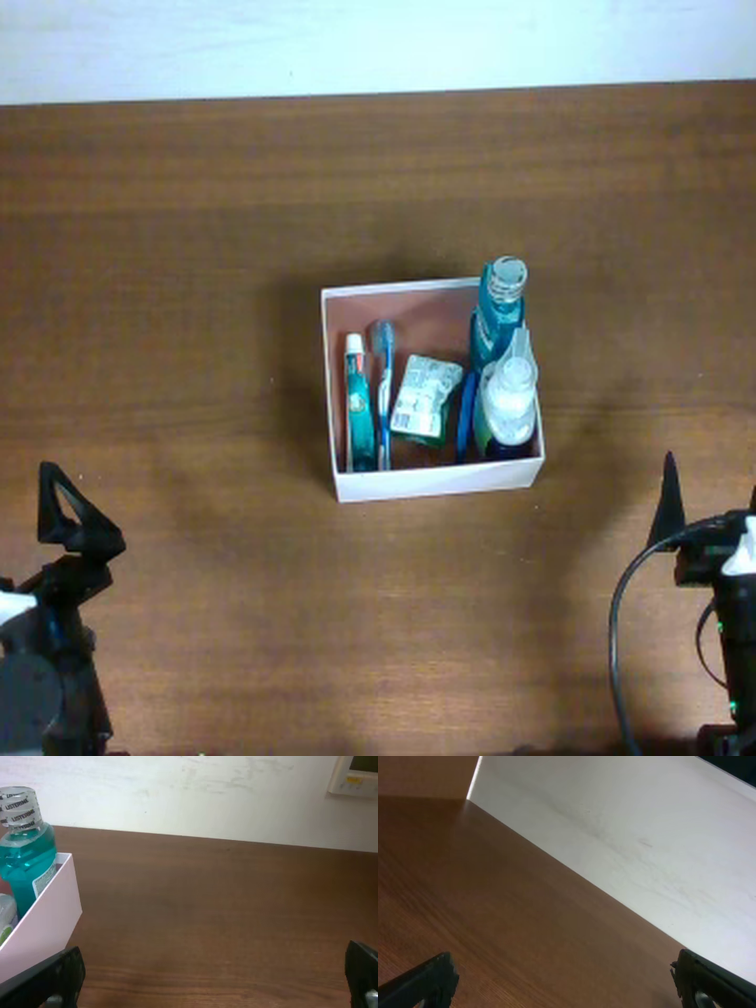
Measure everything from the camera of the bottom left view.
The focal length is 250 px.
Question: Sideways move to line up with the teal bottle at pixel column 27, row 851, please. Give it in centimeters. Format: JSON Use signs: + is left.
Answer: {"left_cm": 16.6}

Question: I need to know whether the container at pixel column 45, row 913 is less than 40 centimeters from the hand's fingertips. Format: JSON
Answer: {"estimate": true}

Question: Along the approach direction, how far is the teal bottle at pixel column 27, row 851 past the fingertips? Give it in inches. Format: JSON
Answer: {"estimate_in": 5.7}

